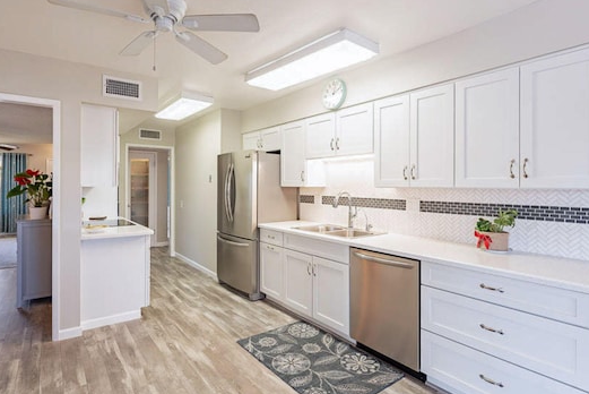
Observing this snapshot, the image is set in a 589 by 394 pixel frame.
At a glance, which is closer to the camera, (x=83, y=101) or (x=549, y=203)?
(x=549, y=203)

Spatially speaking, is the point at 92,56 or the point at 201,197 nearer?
the point at 92,56

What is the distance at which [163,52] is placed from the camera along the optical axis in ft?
8.98

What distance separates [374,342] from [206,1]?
2.71 m

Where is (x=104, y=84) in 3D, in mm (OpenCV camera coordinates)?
(-1839, -1088, 3060)

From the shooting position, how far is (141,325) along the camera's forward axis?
3.23 metres

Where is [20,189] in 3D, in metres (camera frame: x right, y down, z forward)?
(-3.27, -0.09, 3.77)

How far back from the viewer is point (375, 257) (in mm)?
2621

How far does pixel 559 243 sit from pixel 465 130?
0.95 meters

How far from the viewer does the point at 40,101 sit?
108 inches

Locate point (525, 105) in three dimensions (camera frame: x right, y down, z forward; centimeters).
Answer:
(146, -58, 217)

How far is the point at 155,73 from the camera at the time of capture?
3266 millimetres

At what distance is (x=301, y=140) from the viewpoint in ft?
12.6

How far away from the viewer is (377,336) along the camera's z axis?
266cm

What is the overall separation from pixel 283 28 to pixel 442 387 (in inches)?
107

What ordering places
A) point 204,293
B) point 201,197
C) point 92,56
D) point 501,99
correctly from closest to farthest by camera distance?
point 501,99 < point 92,56 < point 204,293 < point 201,197

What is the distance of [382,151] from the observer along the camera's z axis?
9.76 ft

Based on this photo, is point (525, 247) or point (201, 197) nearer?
point (525, 247)

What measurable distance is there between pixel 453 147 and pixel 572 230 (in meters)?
0.88

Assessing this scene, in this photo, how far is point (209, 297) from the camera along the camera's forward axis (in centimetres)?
408

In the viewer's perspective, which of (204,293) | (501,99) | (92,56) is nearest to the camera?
(501,99)

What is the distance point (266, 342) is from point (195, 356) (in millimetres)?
615

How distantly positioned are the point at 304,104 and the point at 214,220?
2.20 meters
